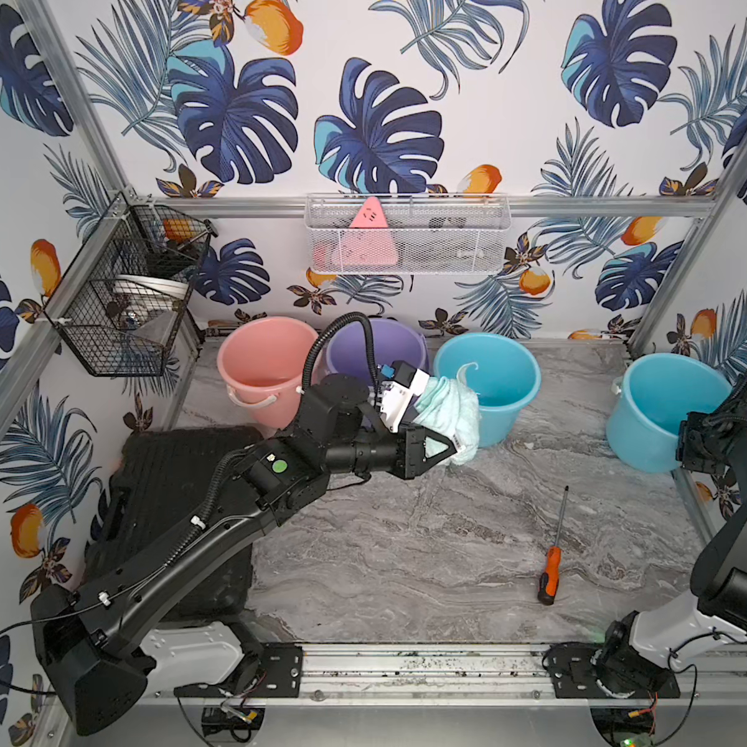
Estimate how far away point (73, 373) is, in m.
0.793
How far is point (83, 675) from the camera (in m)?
0.370
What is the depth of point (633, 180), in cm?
93.0
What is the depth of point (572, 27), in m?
0.731
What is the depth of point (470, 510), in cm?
94.5
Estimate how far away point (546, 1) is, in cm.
70.5
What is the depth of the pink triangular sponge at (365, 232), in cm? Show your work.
Edges: (365, 198), (365, 267)
True span ≈ 13.3 cm
Span in pixels = 267 − 198 = 69 px
Focal length ≈ 460 px
Depth = focal length × true span ÷ span in pixels = 460 × 13.3 ÷ 69 = 88.7 cm
